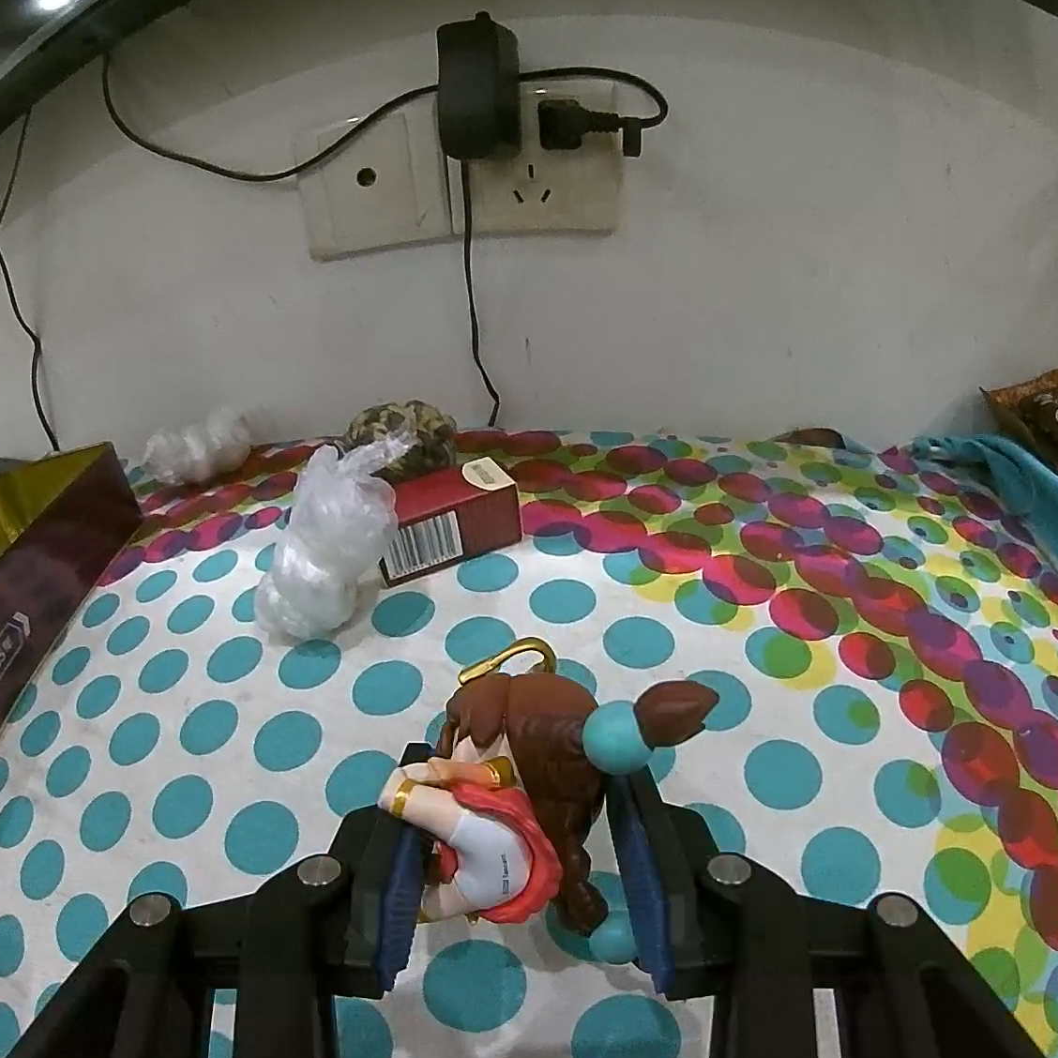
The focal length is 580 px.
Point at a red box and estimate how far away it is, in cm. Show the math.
Pixel: (455, 515)
Edges: (429, 475), (459, 561)
Apparent size = √((459 − 429)² + (561 − 475)²) = 91 px
Actual size ≈ 3.8 cm
Depth = focal length × actual size / apparent size = 580 × 3.8 / 91 = 24.2 cm
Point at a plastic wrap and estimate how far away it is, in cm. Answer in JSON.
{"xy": [340, 528], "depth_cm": 18.3}
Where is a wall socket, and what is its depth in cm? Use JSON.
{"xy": [537, 188], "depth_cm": 23.4}
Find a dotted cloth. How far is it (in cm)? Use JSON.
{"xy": [924, 722], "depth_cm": 16.0}
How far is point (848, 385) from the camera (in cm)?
28.3
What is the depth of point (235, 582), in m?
0.243
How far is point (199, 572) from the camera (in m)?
0.252
